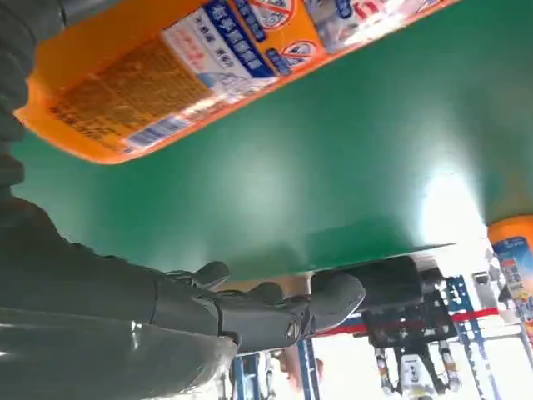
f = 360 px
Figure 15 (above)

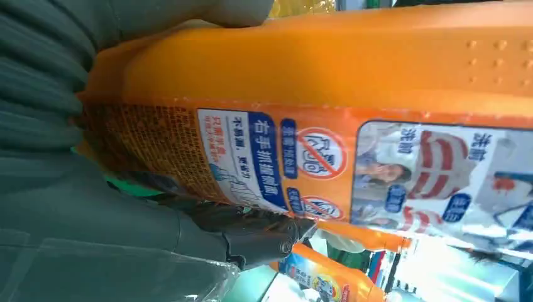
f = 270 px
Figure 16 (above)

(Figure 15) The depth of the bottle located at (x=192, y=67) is 6 inches.
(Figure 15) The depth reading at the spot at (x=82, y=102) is 6 inches.
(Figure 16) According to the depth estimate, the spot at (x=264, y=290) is 29 inches from the camera.
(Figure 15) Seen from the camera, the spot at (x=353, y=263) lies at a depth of 34 inches.
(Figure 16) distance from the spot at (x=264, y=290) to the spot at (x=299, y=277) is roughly 6 inches
